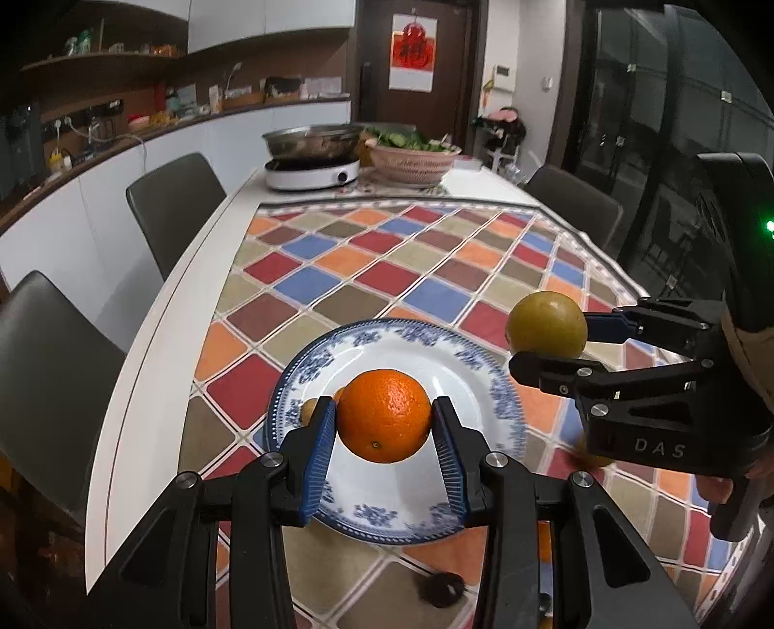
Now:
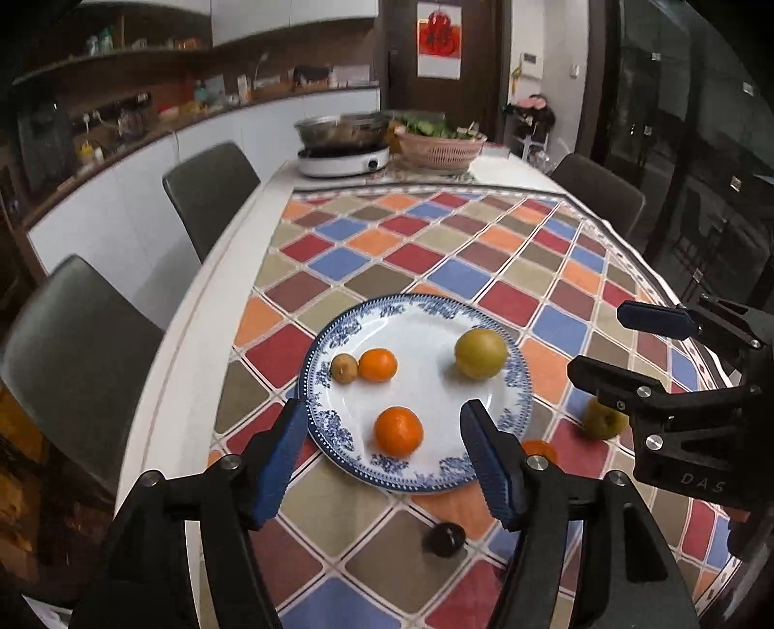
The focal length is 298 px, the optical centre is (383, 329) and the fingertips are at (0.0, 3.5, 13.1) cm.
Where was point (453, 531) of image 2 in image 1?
[452, 582]
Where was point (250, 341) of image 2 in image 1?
[212, 374]
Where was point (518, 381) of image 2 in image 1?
[509, 413]
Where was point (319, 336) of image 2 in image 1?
[287, 370]
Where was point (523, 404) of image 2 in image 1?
[516, 437]
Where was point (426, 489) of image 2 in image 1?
[419, 540]
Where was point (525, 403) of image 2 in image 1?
[518, 436]
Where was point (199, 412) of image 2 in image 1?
[162, 452]
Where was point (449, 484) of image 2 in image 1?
[443, 532]
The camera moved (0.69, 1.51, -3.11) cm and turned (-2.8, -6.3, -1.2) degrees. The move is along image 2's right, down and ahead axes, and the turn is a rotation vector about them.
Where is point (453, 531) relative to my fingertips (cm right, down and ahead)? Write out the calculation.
Same point in image 1: (452, 582)
Lens distortion: too large to triangulate
Estimated depth ≈ 16.6 cm
Right of the camera ≈ 4.8 cm
Down from the camera ≈ 13.8 cm
From the fingertips = (right, down, depth) - fingertips = (4.8, 13.8, 16.6) - (0.0, 3.5, 13.1) = (4.8, 10.3, 3.5) cm
Between the fingers? no
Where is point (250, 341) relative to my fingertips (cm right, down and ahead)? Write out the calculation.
Same point in image 1: (212, 374)
Lens distortion: too large to triangulate
Estimated depth ≈ 31.5 cm
Right of the camera ≈ -15.1 cm
Down from the camera ≈ 1.4 cm
From the fingertips = (right, down, depth) - fingertips = (-15.1, 1.4, 31.5) - (0.0, 3.5, 13.1) = (-15.1, -2.1, 18.4) cm
Between the fingers? no
